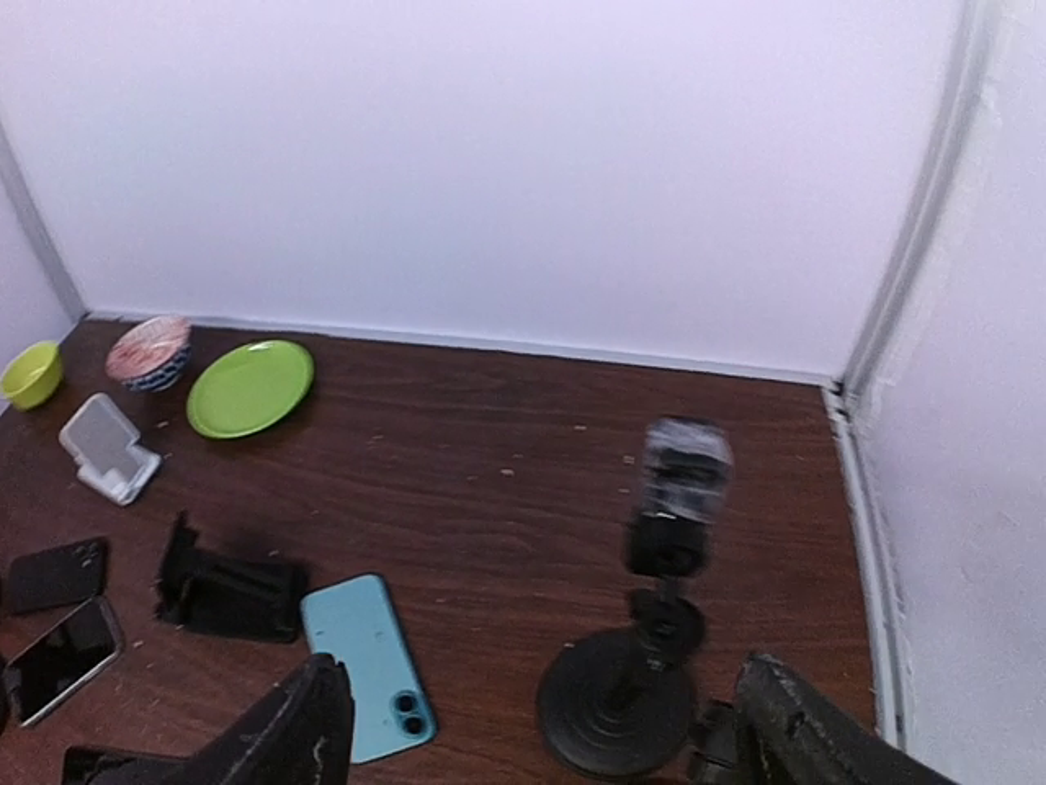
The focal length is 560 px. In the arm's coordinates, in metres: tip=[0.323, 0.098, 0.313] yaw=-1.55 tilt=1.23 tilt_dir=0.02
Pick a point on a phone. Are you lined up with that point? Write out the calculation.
Phone: at (350, 622)
Going straight down, the gripper lands: below the image
Offset right in the image ≈ -0.150 m
Offset up in the image ≈ 0.132 m
Image right, in the arm's axes = (cos(yaw), sin(yaw)) = (cos(-1.55), sin(-1.55)) = (0.021, -1.000)
Image up, in the arm's axes = (-sin(yaw), cos(yaw)) = (1.000, 0.021)
Move = offset right * image right + offset up * image up = -0.150 * (0.021, -1.000) + 0.132 * (1.000, 0.021) = (0.129, 0.153) m
Goal = tip + move = (0.323, 0.098) + (0.129, 0.153) = (0.452, 0.251) m
Distance to move = sqrt(0.129^2 + 0.153^2) = 0.200 m
Lined up (within 0.02 m)? 0.200 >= 0.02, so no
